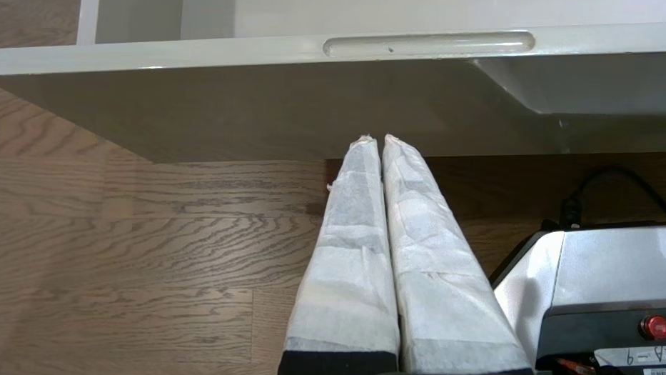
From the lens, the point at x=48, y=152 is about 90.7 centimeters away.
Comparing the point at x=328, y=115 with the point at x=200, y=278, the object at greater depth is the point at x=200, y=278.
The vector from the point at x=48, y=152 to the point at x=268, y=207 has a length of 45.2 centimeters.
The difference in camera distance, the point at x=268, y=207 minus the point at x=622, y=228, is 28.4 centimeters.
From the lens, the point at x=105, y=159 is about 89.4 centimeters away.
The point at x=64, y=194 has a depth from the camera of 88.9 centimeters.
